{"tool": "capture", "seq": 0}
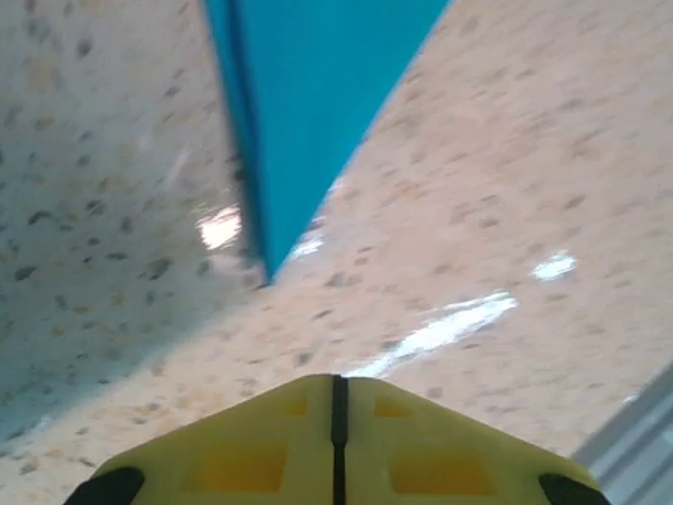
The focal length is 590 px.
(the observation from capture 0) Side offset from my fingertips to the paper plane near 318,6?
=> Around 0.005 metres left.
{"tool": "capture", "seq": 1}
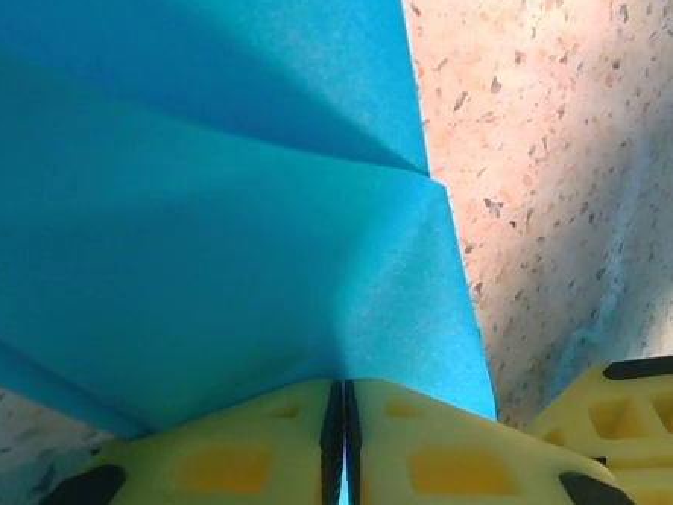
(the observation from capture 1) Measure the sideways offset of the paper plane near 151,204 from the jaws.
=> That's 0.020 metres left.
